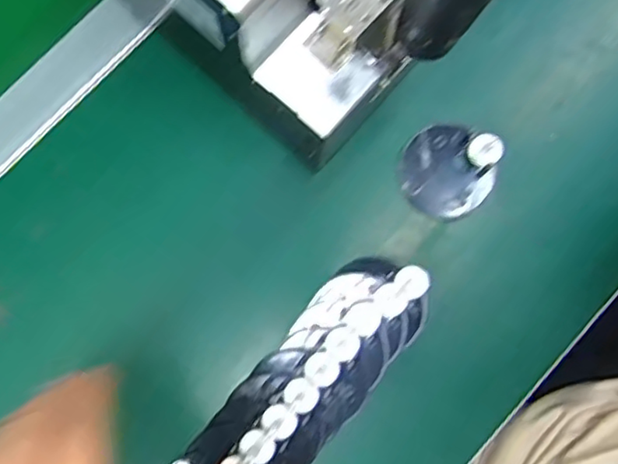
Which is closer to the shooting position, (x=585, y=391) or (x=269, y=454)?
(x=269, y=454)

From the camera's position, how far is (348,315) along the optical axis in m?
0.391

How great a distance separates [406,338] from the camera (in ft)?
1.286

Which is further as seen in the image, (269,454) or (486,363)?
(486,363)

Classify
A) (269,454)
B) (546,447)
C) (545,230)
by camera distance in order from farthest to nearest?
(546,447), (545,230), (269,454)

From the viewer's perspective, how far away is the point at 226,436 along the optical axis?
0.381 metres

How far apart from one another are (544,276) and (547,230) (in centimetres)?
3.0

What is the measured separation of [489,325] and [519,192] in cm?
9.1

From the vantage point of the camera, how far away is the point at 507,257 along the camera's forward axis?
1.350 ft

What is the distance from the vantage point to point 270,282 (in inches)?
17.46

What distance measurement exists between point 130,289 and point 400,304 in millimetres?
183

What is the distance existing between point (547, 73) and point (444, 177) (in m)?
0.104

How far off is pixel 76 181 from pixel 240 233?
116 millimetres

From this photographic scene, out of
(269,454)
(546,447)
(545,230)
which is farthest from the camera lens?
(546,447)

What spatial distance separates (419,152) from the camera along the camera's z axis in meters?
0.414

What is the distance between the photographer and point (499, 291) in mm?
414

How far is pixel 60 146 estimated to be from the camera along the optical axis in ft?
1.372

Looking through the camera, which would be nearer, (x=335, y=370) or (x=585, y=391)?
(x=335, y=370)

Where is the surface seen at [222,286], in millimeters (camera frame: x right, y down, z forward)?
(-61, 38, 441)

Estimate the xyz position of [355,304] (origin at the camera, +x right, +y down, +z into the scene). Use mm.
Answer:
(29, 45, 392)

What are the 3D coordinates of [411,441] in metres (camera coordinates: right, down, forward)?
(0.070, 0.144, 0.427)

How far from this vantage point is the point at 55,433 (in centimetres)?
27.4

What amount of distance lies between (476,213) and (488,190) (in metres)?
0.017
